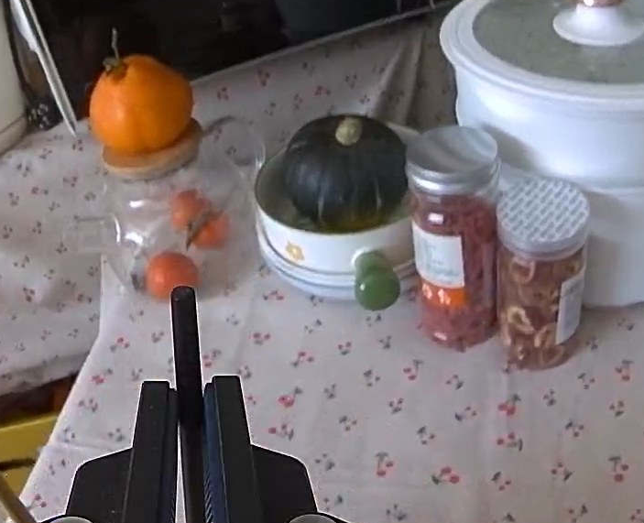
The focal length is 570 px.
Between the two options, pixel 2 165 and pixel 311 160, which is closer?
pixel 311 160

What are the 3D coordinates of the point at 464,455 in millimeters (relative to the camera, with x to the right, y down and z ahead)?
(94, 123, 414)

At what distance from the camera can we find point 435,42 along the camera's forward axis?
72.2 centimetres

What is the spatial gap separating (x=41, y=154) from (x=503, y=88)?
1.537ft

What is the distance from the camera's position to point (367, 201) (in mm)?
502

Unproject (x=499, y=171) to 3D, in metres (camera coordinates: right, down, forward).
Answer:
(0.115, -0.055, 0.420)

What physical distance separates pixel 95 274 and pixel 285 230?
1.030 ft

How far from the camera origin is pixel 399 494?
40.0 centimetres

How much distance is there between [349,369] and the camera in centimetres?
48.3

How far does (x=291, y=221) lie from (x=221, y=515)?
434 mm

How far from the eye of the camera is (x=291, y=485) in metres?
0.09

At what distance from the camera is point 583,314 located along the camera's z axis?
0.48 m

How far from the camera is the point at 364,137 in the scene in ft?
1.68

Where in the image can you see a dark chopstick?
[188, 422]

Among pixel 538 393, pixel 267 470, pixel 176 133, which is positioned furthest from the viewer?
pixel 176 133

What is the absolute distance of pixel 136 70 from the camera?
1.563 feet

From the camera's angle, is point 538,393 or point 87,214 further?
point 87,214

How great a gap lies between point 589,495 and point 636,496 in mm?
31
